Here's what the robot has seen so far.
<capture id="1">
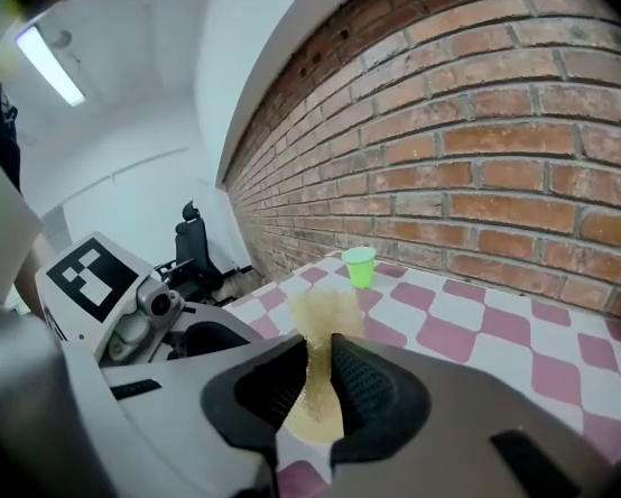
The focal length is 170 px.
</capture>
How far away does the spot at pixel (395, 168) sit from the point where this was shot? 34.1 cm
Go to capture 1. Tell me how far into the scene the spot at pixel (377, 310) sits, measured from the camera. 29.8 cm
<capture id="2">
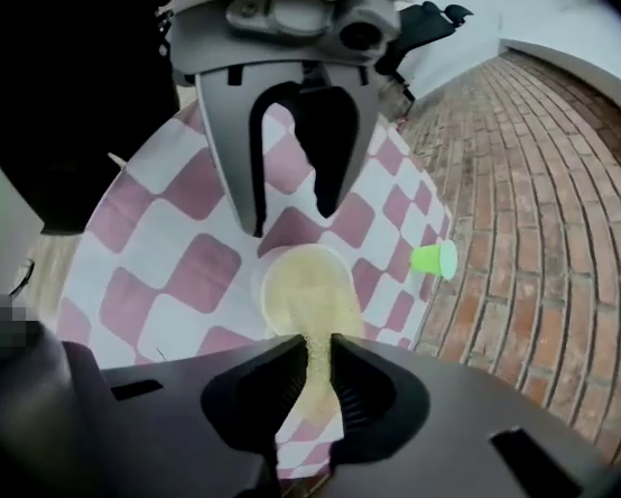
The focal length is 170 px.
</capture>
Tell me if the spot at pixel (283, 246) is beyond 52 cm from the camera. No
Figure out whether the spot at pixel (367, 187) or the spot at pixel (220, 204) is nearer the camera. The spot at pixel (220, 204)
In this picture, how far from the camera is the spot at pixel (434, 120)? 87.5 cm
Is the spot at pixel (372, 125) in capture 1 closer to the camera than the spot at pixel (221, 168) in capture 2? No
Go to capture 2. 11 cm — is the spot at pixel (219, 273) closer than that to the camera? No
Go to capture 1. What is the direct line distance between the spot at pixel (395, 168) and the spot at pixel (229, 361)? 42.7 cm
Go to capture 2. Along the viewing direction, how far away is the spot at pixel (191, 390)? 3.8 cm
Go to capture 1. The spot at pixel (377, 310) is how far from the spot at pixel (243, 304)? 33.9 cm
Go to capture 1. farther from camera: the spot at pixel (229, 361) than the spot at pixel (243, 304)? No
